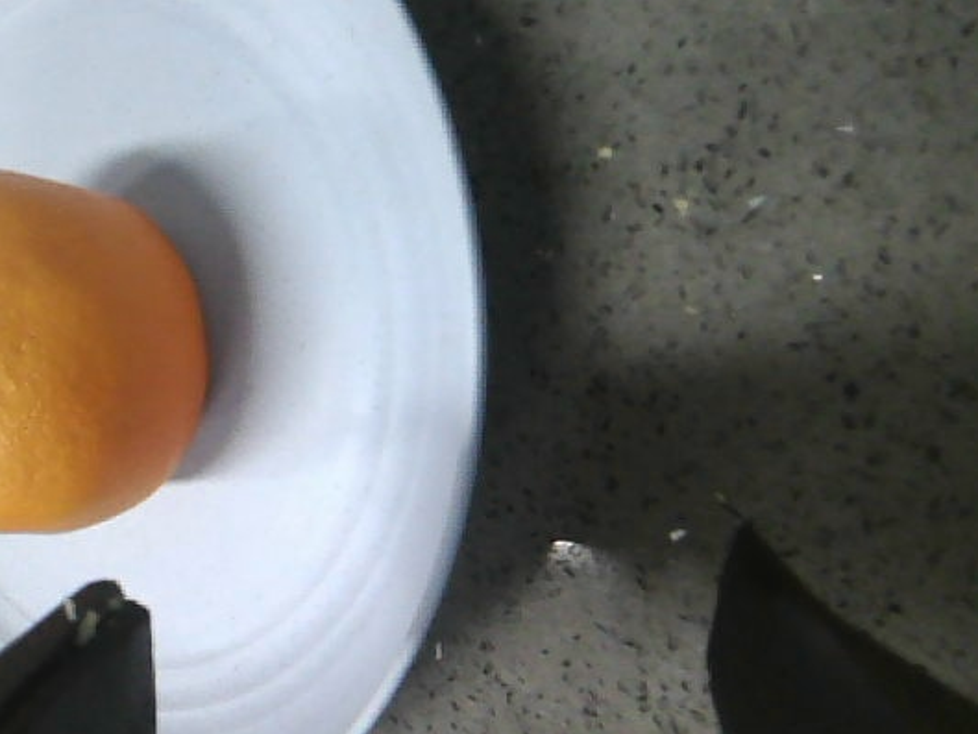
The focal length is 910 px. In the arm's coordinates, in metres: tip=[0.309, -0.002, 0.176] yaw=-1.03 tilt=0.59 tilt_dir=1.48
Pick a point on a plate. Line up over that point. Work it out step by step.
Plate: pixel (257, 106)
Going straight down, the gripper lands at: (582, 553)
Gap right in the picture ≈ -0.066 m
Gap up in the picture ≈ 0.091 m
Picture right, in the arm's axes = (cos(yaw), sin(yaw)) = (cos(-1.03), sin(-1.03)) = (0.515, -0.857)
Picture up, in the arm's axes = (-sin(yaw), cos(yaw)) = (0.857, 0.515)
Move = gap right · picture right + gap up · picture up = -0.066 · (0.515, -0.857) + 0.091 · (0.857, 0.515) = (0.044, 0.103) m
New position = tip + move = (0.309, -0.002) + (0.044, 0.103) = (0.353, 0.101) m
Distance to move = √(0.044² + 0.103²) = 0.112 m
Already lined up (within 0.02 m)? 0.112 ≥ 0.02, so no
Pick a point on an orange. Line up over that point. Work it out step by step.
Orange: pixel (19, 348)
Going straight down, the gripper lands at: (582, 553)
Gap right in the picture ≈ -0.079 m
Gap up in the picture ≈ 0.040 m
Picture right, in the arm's axes = (cos(yaw), sin(yaw)) = (cos(-1.03), sin(-1.03)) = (0.515, -0.857)
Picture up, in the arm's axes = (-sin(yaw), cos(yaw)) = (0.857, 0.515)
Move = gap right · picture right + gap up · picture up = -0.079 · (0.515, -0.857) + 0.040 · (0.857, 0.515) = (-0.006, 0.088) m
New position = tip + move = (0.309, -0.002) + (-0.006, 0.088) = (0.303, 0.086) m
Distance to move = √((-0.006)² + 0.088²) = 0.088 m
Already lined up (within 0.02 m)? 0.088 ≥ 0.02, so no
